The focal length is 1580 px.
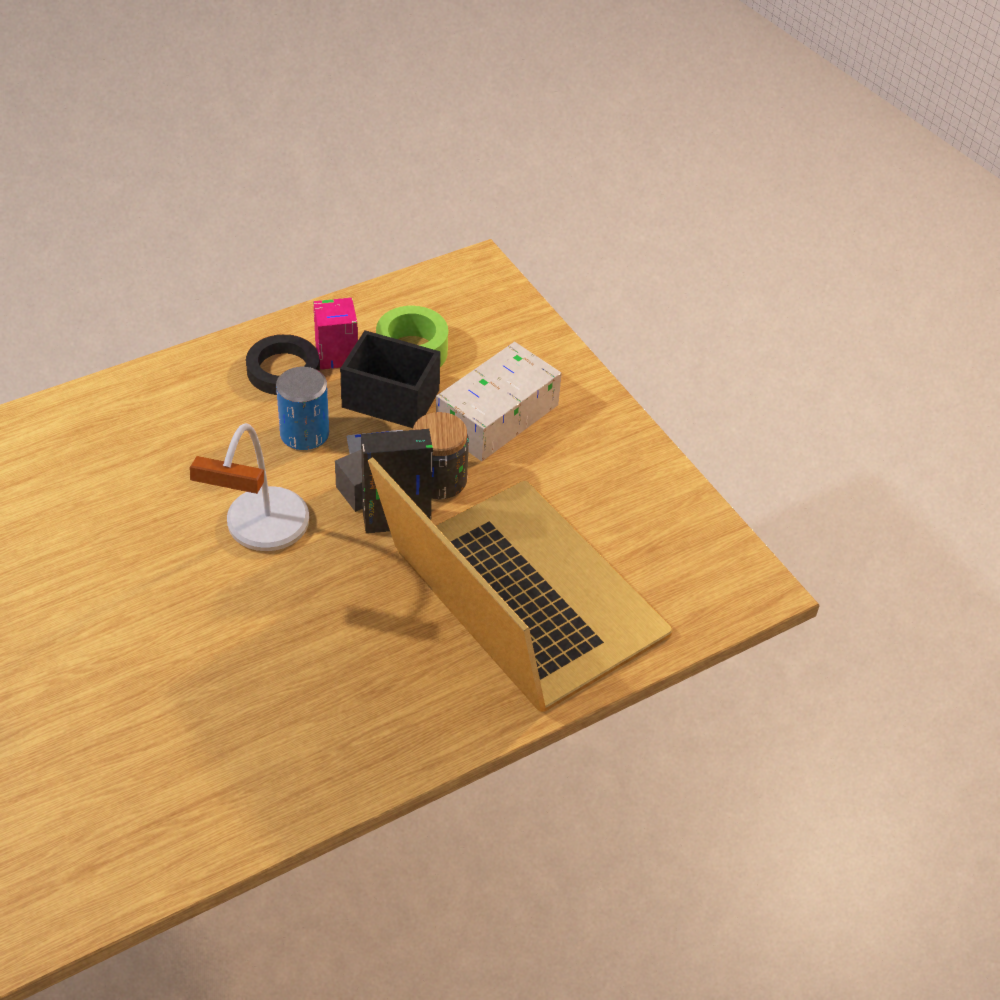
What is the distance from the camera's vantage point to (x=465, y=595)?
2.051 meters

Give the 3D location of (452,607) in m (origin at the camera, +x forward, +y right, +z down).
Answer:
(2.159, -0.065, 0.147)

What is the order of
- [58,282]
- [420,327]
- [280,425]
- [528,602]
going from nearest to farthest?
[528,602]
[280,425]
[420,327]
[58,282]

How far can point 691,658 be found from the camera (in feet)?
7.056

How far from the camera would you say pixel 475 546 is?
2.249 meters

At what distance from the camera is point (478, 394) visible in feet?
7.785

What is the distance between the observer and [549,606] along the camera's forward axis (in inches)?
85.93

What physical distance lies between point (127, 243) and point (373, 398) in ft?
6.310

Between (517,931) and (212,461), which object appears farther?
(517,931)

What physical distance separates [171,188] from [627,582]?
2.479 metres

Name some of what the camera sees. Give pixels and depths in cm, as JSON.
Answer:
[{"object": "box", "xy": [402, 466], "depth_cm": 217.9}]

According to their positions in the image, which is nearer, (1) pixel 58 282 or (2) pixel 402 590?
(2) pixel 402 590

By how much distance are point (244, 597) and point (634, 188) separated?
248.3 cm

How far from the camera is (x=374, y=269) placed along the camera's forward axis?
4.065 meters

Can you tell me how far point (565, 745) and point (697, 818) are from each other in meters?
0.294

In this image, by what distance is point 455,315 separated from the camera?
2595 millimetres

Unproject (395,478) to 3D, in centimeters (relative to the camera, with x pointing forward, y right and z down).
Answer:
(219.5, -14.5, -3.0)

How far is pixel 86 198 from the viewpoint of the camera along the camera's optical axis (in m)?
4.203
